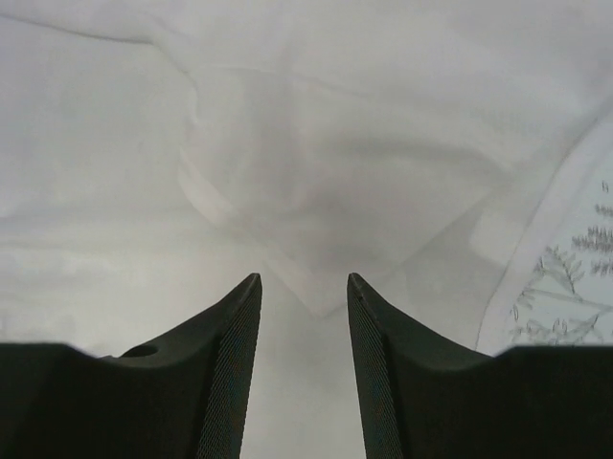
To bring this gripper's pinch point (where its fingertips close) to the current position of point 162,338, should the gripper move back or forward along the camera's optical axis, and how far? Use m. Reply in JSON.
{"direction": "back", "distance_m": 0.064}

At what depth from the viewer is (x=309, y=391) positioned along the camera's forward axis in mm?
239

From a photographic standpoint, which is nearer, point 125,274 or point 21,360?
point 21,360

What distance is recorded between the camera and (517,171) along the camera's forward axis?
194mm

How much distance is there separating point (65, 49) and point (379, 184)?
0.220 m

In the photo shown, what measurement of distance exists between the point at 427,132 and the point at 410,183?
28 mm

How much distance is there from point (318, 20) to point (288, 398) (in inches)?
8.97

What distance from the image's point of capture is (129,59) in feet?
0.764

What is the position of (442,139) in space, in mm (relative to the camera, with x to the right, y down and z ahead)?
(72, -51, 200)

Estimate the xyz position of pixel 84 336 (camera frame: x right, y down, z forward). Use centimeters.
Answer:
(-16.2, 7.5, 27.2)

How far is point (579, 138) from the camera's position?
18.6 cm

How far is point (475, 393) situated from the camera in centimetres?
4.2

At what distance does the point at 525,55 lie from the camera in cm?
18.6

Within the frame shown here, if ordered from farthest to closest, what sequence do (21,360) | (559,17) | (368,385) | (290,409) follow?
(290,409), (559,17), (368,385), (21,360)

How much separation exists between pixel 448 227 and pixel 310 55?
0.122m

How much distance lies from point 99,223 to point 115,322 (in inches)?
2.80

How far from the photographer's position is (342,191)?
21.6 cm

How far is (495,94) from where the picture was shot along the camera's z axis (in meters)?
0.192

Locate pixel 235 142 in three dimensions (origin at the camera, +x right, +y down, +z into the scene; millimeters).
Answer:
(-43, -55, 226)

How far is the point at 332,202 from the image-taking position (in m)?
0.218

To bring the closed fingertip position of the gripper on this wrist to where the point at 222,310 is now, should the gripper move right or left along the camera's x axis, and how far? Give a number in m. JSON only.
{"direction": "left", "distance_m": 0.022}

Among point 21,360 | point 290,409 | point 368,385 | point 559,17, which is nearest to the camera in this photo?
point 21,360

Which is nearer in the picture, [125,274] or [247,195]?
[247,195]

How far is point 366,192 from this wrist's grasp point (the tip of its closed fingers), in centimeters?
8.4

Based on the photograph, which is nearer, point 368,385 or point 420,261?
point 368,385

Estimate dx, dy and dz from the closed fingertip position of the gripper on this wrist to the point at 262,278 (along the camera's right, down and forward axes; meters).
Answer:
(-0.026, 0.009, 0.085)

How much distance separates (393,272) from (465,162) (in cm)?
7.2
